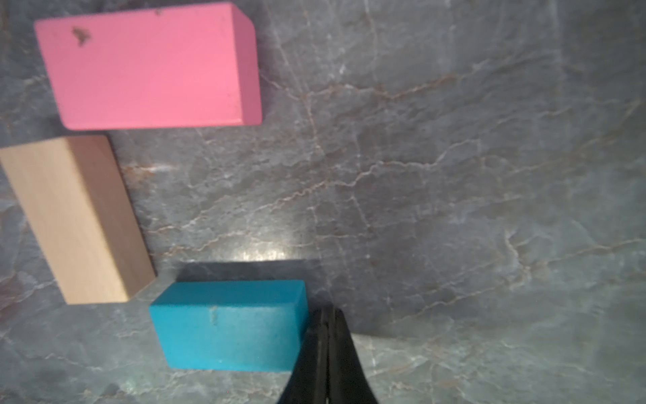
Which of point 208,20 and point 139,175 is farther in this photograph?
point 139,175

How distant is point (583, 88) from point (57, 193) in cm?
17.3

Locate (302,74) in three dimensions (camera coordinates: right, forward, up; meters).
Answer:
(-0.007, 0.074, 0.037)

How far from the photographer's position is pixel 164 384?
4.69 inches

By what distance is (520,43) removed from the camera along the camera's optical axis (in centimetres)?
6.6

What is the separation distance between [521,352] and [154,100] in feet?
0.517

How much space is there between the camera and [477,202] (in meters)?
0.078

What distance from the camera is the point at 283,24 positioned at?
0.233 feet

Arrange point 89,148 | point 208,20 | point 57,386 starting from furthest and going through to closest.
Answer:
point 57,386 → point 89,148 → point 208,20

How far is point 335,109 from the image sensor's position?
0.075 m

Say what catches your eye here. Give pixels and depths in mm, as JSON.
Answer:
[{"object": "teal brick", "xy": [227, 324], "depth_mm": 84}, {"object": "tan brick", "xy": [73, 220], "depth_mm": 82}, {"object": "pink brick", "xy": [150, 67], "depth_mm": 65}, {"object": "desk", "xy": [455, 174], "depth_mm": 77}]

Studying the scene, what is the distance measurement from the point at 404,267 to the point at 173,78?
0.096m

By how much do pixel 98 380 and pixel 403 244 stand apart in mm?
176

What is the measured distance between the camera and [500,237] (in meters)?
0.081

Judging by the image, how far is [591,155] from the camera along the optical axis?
0.071 meters

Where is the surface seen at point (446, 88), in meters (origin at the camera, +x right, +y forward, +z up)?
(0.038, 0.071, 0.032)

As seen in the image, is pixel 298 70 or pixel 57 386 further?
pixel 57 386

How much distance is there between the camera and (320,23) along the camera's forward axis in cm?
7.0
